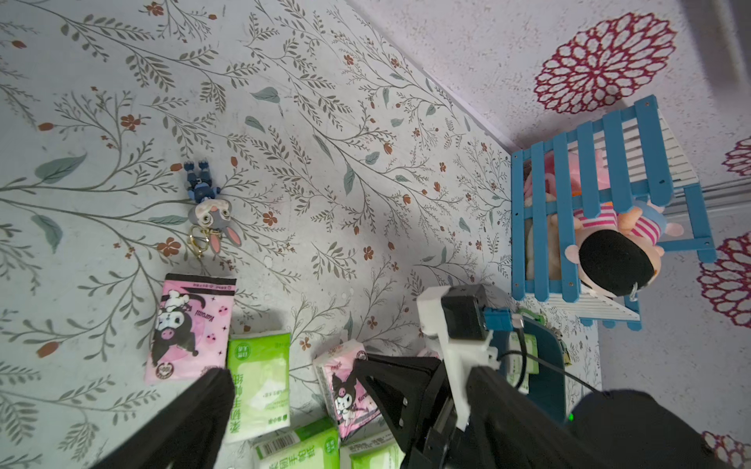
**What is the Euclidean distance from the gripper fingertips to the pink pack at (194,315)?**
Approximately 0.169 m.

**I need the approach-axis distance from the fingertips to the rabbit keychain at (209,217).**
Approximately 0.142 m.

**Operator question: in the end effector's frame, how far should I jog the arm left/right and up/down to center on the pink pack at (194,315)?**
0.127 m to the left / 0.059 m down.

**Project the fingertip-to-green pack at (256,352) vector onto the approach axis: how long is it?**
Approximately 0.095 m.

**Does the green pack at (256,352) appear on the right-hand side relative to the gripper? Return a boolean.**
False

